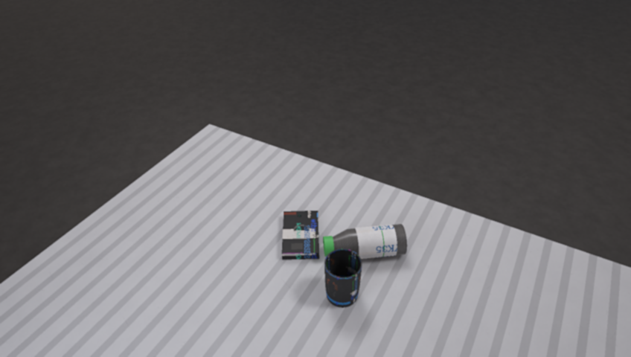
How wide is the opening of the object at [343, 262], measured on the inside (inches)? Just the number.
1.8
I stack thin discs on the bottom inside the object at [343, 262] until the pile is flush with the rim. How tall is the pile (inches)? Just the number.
2.6
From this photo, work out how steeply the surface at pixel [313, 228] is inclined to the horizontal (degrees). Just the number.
0
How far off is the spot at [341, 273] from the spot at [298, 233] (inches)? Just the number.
4.1
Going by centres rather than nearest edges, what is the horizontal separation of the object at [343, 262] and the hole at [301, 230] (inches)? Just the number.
4.9
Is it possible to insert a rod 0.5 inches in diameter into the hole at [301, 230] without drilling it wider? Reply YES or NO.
YES
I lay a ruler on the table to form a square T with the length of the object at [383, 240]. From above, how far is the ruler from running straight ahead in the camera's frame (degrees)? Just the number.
6
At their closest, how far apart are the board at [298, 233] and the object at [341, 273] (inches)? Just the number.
1.8
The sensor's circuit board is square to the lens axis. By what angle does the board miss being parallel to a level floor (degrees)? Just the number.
49
